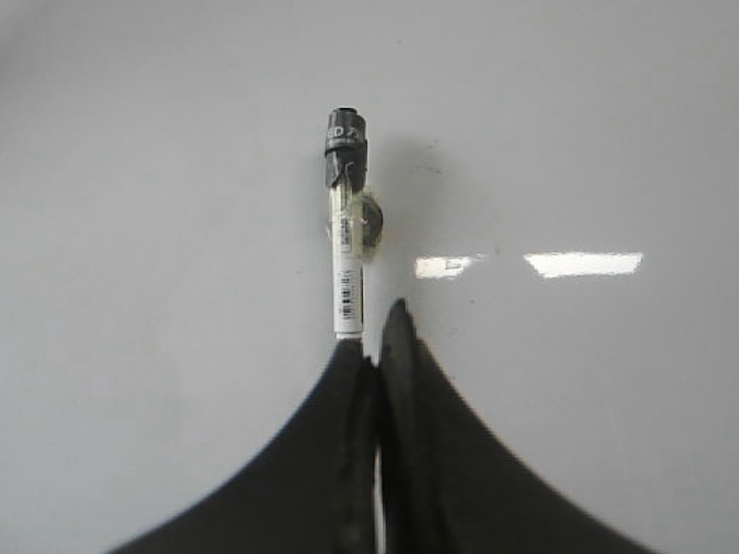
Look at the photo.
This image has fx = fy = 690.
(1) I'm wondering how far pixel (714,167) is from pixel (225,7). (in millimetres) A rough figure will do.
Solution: around 278 millimetres
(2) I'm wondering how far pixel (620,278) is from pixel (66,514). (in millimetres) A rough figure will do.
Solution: around 301 millimetres
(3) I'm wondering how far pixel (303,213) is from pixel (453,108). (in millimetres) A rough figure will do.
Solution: around 99 millimetres
